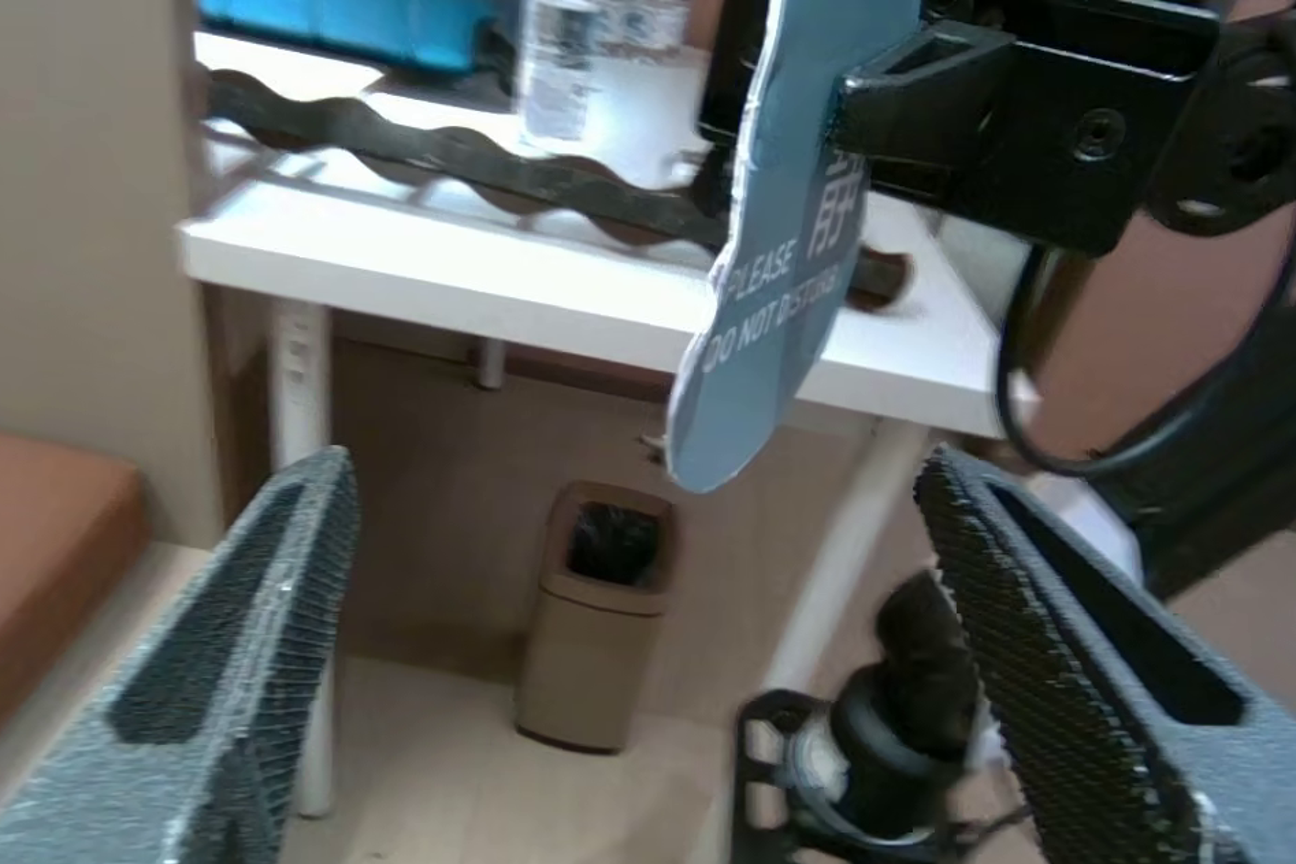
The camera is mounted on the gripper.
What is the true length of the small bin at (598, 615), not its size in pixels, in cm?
35.3 centimeters or so.

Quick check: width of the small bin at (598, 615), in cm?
Around 15.0 centimeters, I'd say.

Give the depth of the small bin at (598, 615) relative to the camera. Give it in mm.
Somewhere near 1047 millimeters.

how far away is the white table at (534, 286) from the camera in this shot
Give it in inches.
23.8 inches from the camera.

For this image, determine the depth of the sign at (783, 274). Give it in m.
0.161 meters, roughly.

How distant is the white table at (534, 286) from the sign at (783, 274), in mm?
That's roughly 459 millimeters.

